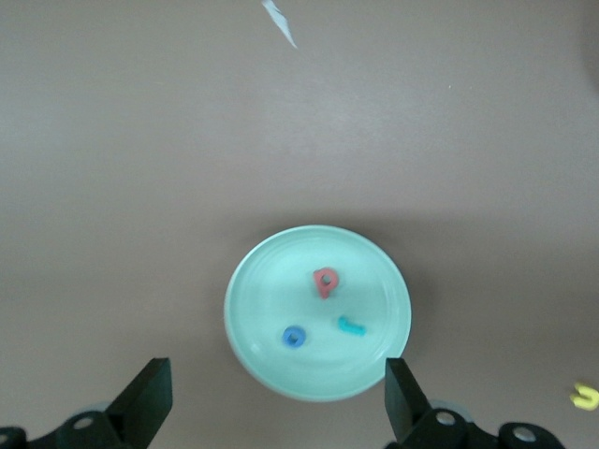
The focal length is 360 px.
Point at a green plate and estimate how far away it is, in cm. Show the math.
Pixel: (313, 348)
Edges: (225, 313), (410, 313)
Size in pixels = 410 - 225 = 185 px
Physical size ≈ 19.6 cm
Distance = focal length · physical size / size in pixels = 360 · 19.6 / 185 = 38.1 cm
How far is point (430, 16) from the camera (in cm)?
34.9
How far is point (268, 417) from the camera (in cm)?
44.0
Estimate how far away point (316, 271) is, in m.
0.396
